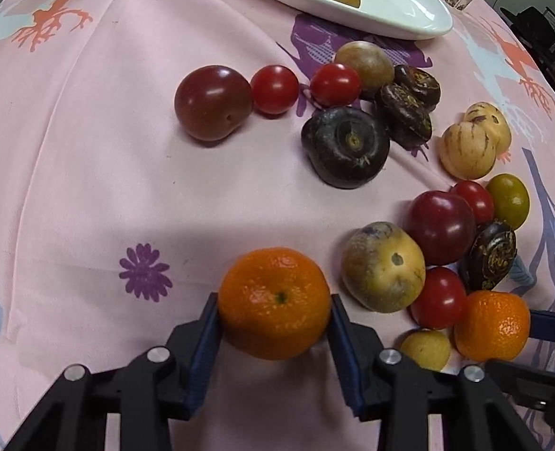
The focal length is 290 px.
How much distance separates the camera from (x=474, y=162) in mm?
150

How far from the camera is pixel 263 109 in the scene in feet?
0.505

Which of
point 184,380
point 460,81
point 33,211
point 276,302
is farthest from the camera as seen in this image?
point 460,81

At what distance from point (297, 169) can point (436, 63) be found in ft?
0.683

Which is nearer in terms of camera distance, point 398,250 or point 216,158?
point 398,250

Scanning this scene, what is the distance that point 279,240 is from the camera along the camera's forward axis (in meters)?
0.139

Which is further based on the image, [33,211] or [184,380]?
[33,211]

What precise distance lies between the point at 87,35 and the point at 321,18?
19.6 centimetres

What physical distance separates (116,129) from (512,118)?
0.368 meters

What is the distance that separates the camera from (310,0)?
17.3 centimetres

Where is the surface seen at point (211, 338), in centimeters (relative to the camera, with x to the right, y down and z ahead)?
(-2.2, 3.9, 9.3)

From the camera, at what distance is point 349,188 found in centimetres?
15.3

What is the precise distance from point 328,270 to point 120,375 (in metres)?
0.103

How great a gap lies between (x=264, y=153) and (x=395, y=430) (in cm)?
13.9

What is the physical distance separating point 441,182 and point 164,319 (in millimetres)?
175

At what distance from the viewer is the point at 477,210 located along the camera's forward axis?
0.472 ft

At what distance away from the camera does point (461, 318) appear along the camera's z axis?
4.87 inches

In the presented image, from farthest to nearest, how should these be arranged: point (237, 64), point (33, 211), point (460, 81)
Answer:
point (460, 81)
point (237, 64)
point (33, 211)

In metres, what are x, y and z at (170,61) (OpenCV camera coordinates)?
(-0.071, -0.110, 0.163)

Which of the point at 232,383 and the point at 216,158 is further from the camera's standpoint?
the point at 216,158

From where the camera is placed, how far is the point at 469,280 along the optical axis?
5.53 inches

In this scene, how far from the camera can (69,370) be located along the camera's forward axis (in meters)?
0.062

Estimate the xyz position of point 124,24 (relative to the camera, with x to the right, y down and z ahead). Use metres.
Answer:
(-0.123, -0.163, 0.170)
